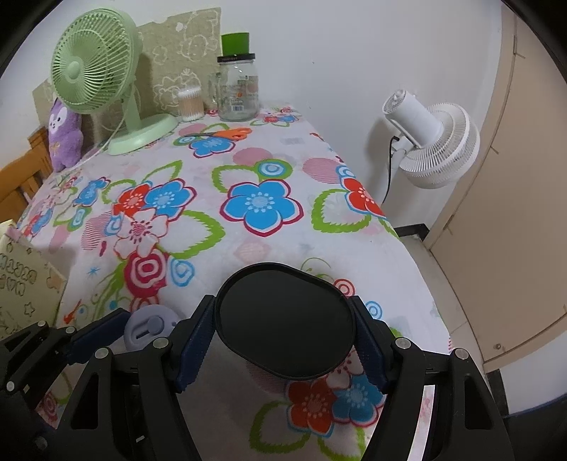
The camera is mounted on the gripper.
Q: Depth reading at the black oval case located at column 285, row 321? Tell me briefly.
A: 10.4 centimeters from the camera.
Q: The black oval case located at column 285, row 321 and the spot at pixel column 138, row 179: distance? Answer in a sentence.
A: I'd say 28.5 centimeters.
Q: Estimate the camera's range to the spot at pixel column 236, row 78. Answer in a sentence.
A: That's 31.2 centimeters.
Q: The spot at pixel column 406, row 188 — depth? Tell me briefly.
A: About 85.5 centimeters from the camera.
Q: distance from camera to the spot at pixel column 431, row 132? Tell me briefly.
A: Somewhere near 40.9 centimeters.
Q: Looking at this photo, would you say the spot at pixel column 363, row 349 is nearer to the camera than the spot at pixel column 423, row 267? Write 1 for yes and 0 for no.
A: 1
